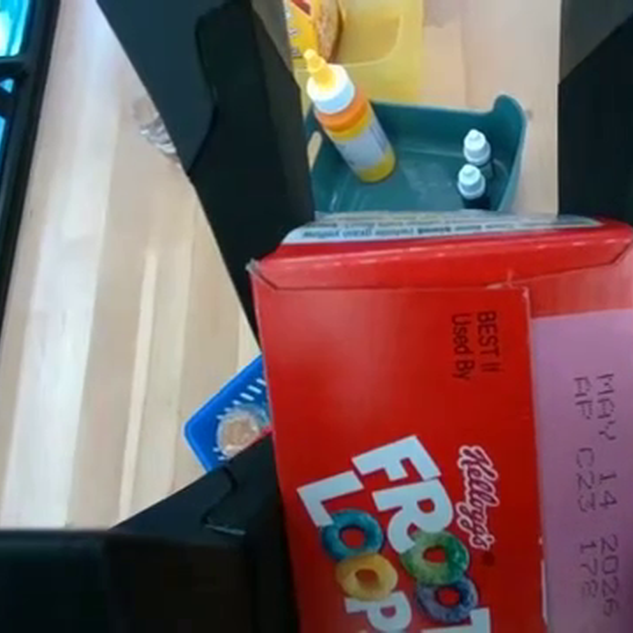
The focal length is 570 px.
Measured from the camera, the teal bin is 0.418 m away.
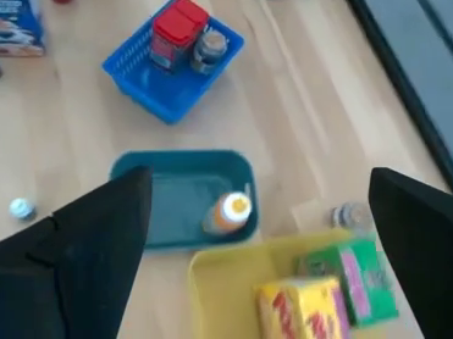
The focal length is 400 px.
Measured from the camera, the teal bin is 0.486 m away.
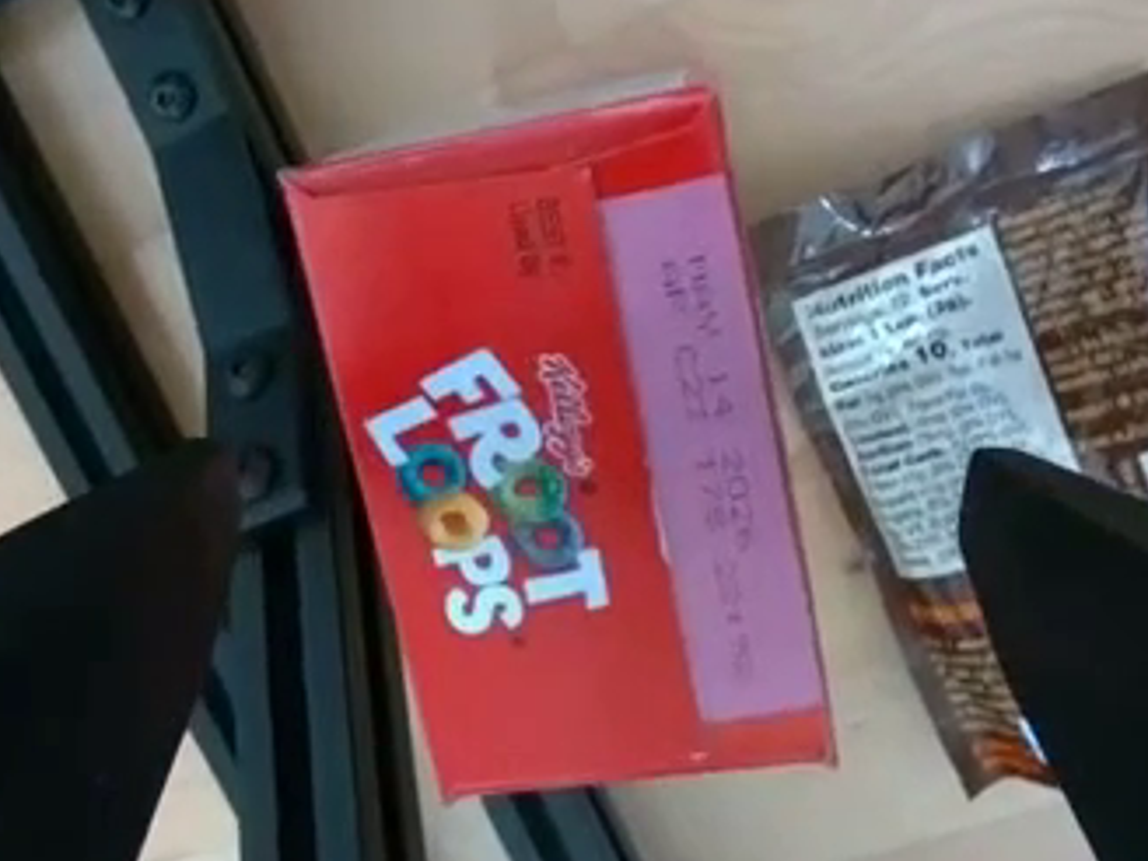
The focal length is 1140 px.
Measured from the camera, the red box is 0.107 m away.
